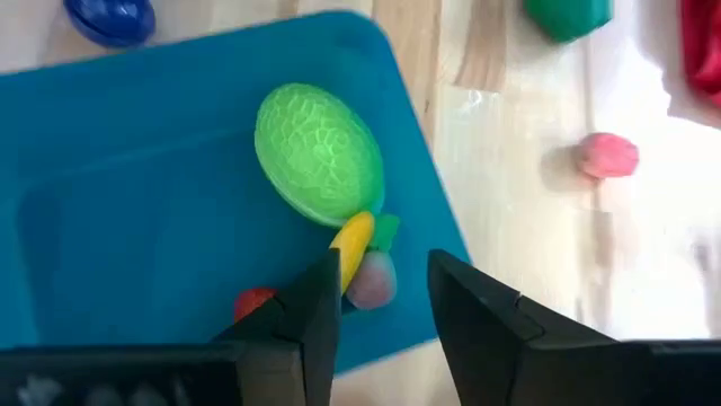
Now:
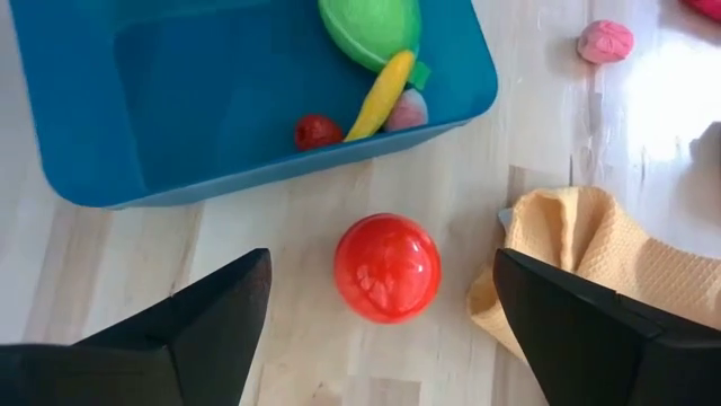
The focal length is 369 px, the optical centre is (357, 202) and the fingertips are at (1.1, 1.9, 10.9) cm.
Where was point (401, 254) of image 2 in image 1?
out of view
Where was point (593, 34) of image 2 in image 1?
[593, 149]
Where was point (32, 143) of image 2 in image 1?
out of view
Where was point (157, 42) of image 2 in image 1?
[71, 201]
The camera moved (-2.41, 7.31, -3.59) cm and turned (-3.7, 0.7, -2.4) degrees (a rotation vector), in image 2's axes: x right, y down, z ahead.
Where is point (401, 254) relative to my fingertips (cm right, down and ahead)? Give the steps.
Match in image 1: out of view, so can't triangulate
Depth by eye: about 17.3 cm
Right of the camera = (x - centre x) * depth / focal length = (401 - 357) * 17.3 / 369 = 2.1 cm
Down from the camera = (y - centre y) * depth / focal length = (254 - 202) * 17.3 / 369 = 2.4 cm
From the fingertips = (right, down, depth) - fingertips = (2.1, 2.4, 17.3) - (1.1, 1.9, 10.9) = (1.0, 0.5, 6.4) cm
Between the fingers? no
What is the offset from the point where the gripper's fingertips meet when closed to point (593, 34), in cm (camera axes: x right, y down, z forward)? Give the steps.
Match in image 1: (593, 149)
Lens distortion: small
Corrected for the turn = (593, 149) rotated by (3.7, -0.7, 2.4) degrees = (592, 135)
Disparity in y = 135 - 34 = 101 px
Pixels from centre = 135 - 202 = -67 px
Depth = (focal length * move down - pixels from centre * move ahead) / disparity = (369 * 7.31 - (-67) * (-3.59)) / 101 = (2697.39 - 240.53) / 101 = 2456.86 / 101 = 24.3 cm
Right of the camera: about 15.7 cm
Down from the camera: about -11.3 cm
From the fingertips = (right, down, depth) - fingertips = (15.7, -11.3, 24.3) - (1.1, 1.9, 10.9) = (14.6, -13.2, 13.4) cm
Between the fingers? no
